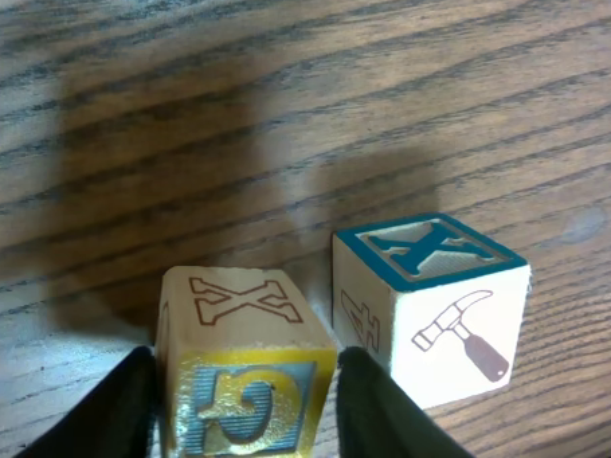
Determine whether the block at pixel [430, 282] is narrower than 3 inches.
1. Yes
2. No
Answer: 1.
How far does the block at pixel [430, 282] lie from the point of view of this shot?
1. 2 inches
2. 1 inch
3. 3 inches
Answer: 3.
